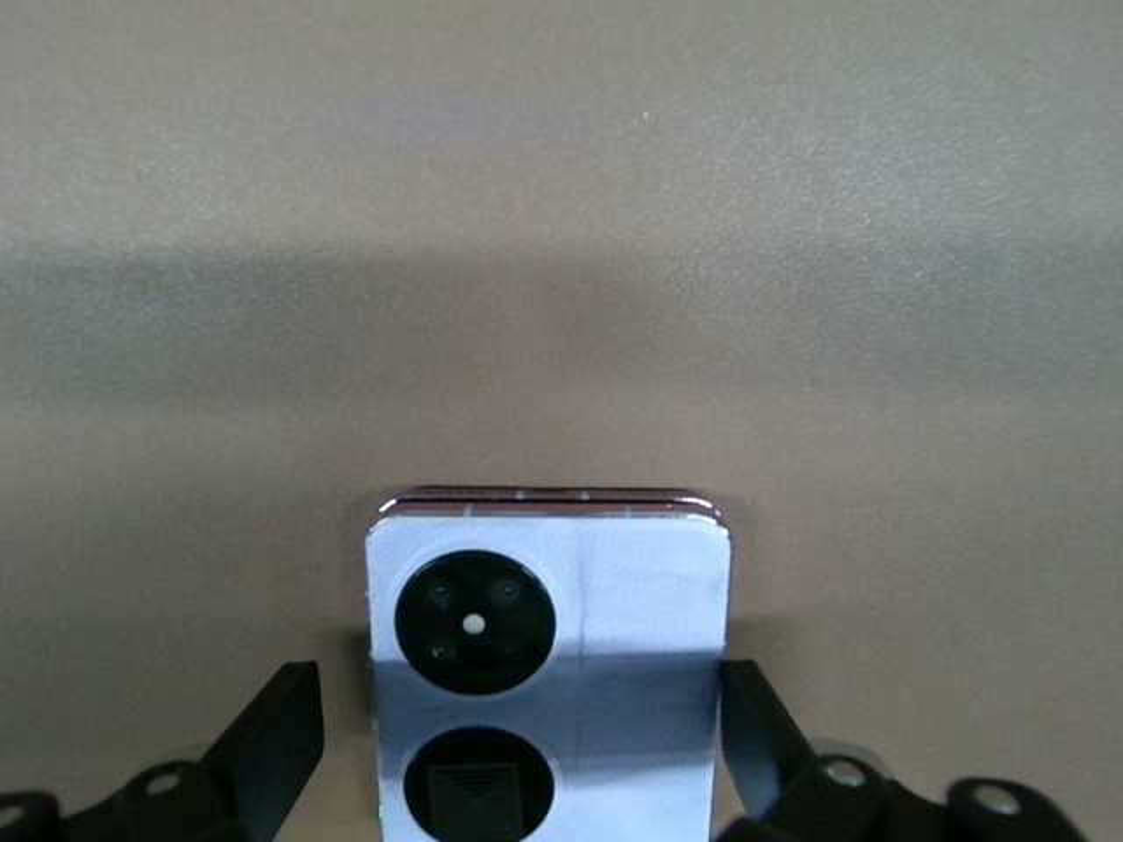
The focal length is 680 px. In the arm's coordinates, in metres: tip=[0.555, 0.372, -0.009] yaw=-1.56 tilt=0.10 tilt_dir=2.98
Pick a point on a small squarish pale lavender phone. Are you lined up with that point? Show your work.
Small squarish pale lavender phone: pixel (543, 686)
Where the gripper would land: (520, 670)
Offset right in the picture ≈ 0.007 m
Offset up in the picture ≈ 0.013 m, after correcting for the viewing angle (in raw pixels, the point is below the landing spot)
Picture right, in the arm's axes = (cos(yaw), sin(yaw)) = (cos(-1.56), sin(-1.56)) = (0.011, -1.000)
Picture up, in the arm's axes = (-sin(yaw), cos(yaw)) = (1.000, 0.011)
Move = offset right · picture right + offset up · picture up = 0.007 · (0.011, -1.000) + 0.013 · (1.000, 0.011) = (0.013, -0.007) m
New position = tip + move = (0.555, 0.372) + (0.013, -0.007) = (0.568, 0.365) m
Distance to move = √(0.013² + (-0.007)²) = 0.015 m
Lined up (within 0.02 m)? 0.015 < 0.02, so yes
